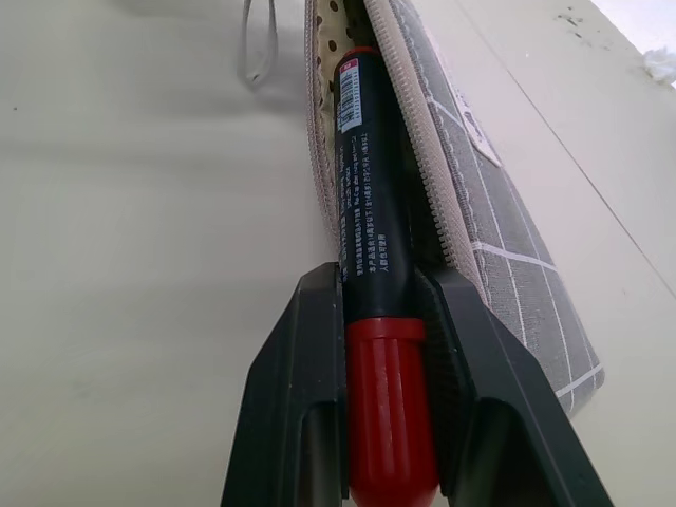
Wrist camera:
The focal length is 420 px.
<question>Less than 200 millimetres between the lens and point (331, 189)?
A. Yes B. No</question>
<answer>A</answer>
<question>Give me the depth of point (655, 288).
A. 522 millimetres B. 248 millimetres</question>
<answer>B</answer>
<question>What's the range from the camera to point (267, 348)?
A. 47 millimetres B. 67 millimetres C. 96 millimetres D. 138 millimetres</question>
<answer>B</answer>
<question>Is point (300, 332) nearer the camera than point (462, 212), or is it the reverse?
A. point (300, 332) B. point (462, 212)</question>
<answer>A</answer>
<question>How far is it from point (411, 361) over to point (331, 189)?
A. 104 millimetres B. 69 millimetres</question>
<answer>B</answer>
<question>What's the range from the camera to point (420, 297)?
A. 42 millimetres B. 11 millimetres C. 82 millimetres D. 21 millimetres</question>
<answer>C</answer>
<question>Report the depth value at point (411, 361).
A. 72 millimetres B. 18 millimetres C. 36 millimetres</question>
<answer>A</answer>
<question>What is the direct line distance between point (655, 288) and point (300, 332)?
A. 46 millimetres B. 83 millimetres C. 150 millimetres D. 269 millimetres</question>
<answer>D</answer>
